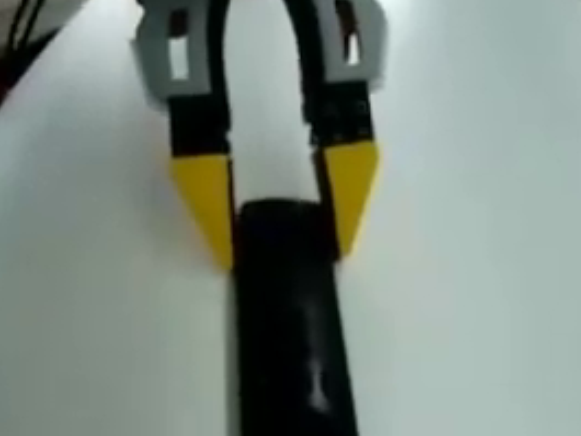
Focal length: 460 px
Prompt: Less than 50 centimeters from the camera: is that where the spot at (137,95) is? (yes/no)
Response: yes

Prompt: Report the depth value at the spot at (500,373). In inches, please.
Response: 6.6 inches

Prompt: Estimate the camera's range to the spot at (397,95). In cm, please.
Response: 29.9 centimeters

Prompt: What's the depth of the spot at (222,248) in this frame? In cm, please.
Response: 18.2 centimeters

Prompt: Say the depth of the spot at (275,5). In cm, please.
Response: 39.5 centimeters

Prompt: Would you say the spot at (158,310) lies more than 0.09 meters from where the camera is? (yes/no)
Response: yes

